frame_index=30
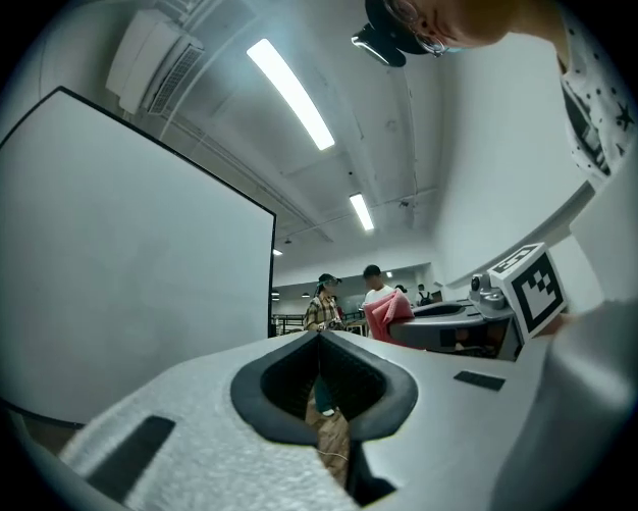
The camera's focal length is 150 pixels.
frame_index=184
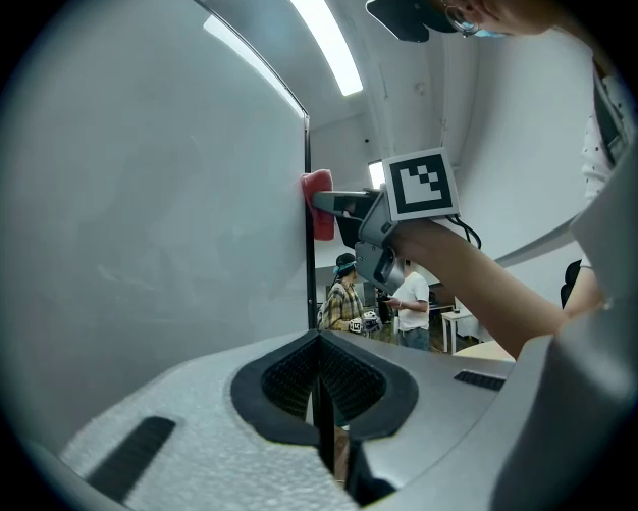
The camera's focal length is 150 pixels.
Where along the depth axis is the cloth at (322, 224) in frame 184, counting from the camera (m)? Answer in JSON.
{"value_m": 0.25}

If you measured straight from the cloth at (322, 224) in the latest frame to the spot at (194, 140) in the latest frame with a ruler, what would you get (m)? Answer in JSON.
{"value_m": 0.20}

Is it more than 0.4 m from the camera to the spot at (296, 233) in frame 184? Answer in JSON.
{"value": false}

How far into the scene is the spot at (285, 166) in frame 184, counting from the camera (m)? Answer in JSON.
{"value_m": 0.21}

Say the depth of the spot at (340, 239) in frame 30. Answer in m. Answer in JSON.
{"value_m": 4.76}

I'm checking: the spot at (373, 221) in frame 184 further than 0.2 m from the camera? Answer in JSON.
{"value": false}

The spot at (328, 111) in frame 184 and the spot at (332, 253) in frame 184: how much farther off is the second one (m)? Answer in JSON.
{"value_m": 2.68}

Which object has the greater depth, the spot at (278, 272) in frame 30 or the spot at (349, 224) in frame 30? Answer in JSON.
{"value": "spot at (278, 272) in frame 30"}

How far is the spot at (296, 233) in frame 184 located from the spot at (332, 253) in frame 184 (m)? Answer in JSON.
{"value_m": 4.07}

